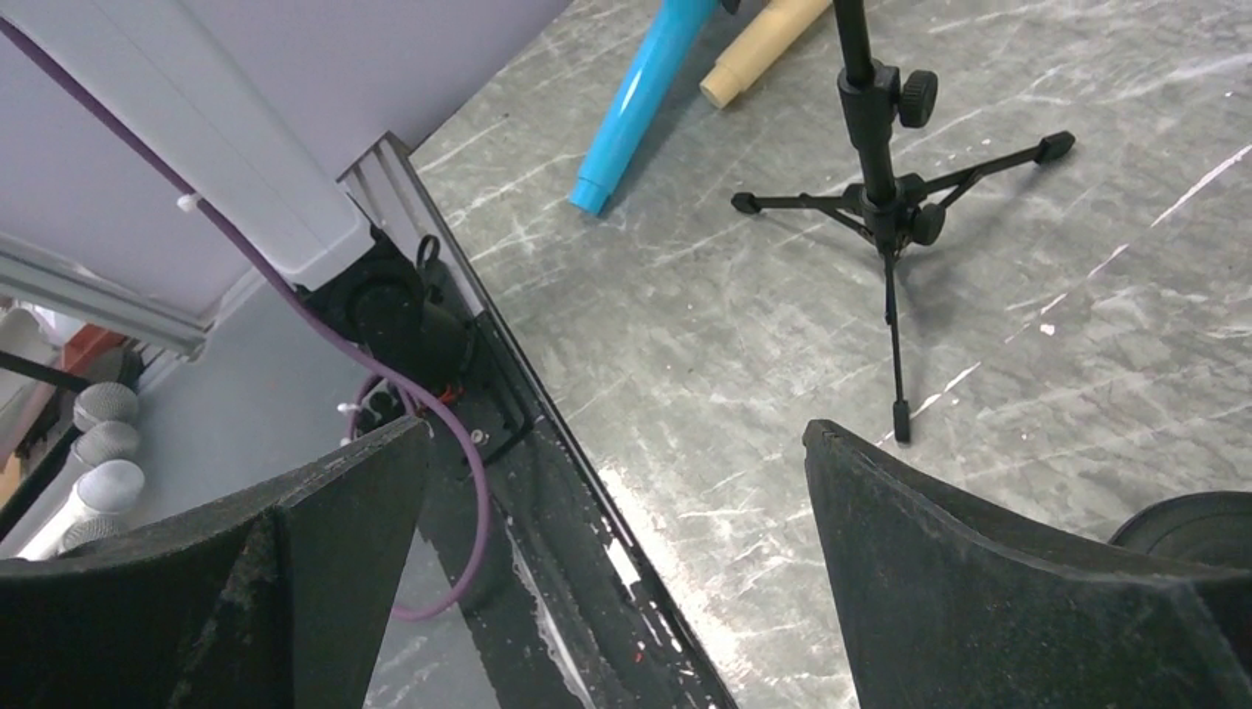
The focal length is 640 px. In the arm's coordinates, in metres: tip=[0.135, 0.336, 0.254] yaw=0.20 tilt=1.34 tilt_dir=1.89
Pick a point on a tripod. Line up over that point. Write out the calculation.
Tripod: pixel (886, 192)
Going straight down, the gripper lands at: (820, 558)
Gap right in the picture: about 0.068 m
Gap up in the picture: about 0.159 m
Picture right, in the arm's axes = (cos(yaw), sin(yaw)) = (cos(0.20), sin(0.20)) = (0.980, 0.199)
Picture up, in the arm's axes = (-sin(yaw), cos(yaw)) = (-0.199, 0.980)
Move = gap right * picture right + gap up * picture up = 0.068 * (0.980, 0.199) + 0.159 * (-0.199, 0.980) = (0.035, 0.169) m
Target = tip + move = (0.135, 0.336) + (0.035, 0.169) = (0.170, 0.505) m
Length of the move = sqrt(0.035^2 + 0.169^2) = 0.173 m
Lined up before moving (within 0.02 m)? 0.173 >= 0.02, so no
